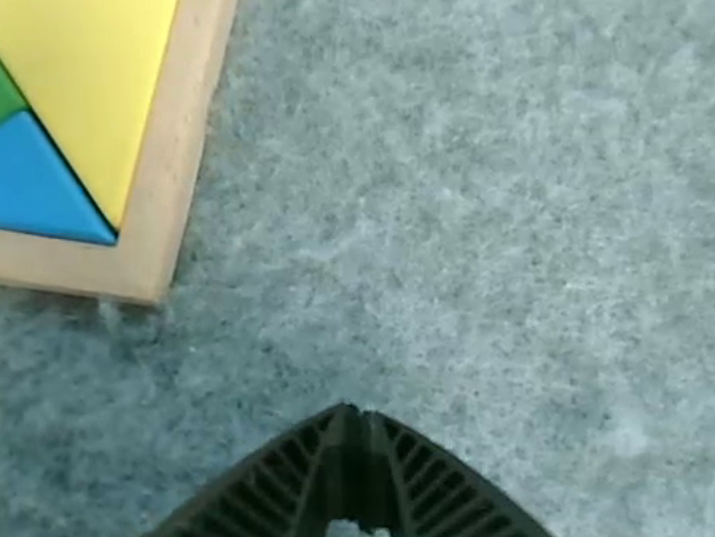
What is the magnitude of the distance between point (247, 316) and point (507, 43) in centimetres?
8.2

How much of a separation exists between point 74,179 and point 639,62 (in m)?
0.121

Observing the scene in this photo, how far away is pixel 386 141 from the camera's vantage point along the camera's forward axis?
0.154 metres

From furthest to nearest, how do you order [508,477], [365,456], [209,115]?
[209,115] → [508,477] → [365,456]

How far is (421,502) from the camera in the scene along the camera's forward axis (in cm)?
10.1

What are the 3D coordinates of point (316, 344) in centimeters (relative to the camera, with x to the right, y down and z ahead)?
(-0.8, 1.5, 14.4)

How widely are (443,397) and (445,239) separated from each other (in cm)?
3.3

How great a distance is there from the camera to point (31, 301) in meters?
0.149

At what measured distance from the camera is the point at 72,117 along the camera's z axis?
15.0cm

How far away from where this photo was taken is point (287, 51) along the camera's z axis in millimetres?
160

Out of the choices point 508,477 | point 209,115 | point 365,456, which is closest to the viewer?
point 365,456

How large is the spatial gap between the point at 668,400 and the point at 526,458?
3.1cm

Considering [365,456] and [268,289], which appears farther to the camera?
[268,289]

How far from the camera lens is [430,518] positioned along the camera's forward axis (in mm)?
97

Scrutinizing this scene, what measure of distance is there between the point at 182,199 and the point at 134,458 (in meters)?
0.052

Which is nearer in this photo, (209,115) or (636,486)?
(636,486)

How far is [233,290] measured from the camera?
0.485 ft

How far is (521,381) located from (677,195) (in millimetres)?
52

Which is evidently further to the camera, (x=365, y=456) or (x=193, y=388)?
(x=193, y=388)

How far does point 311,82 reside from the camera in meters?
0.158

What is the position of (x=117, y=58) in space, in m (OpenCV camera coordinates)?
(-0.049, -0.043, 0.153)

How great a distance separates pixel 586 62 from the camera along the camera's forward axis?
0.515ft

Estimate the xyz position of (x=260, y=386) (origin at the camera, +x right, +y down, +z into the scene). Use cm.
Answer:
(-1.9, 2.3, 14.3)
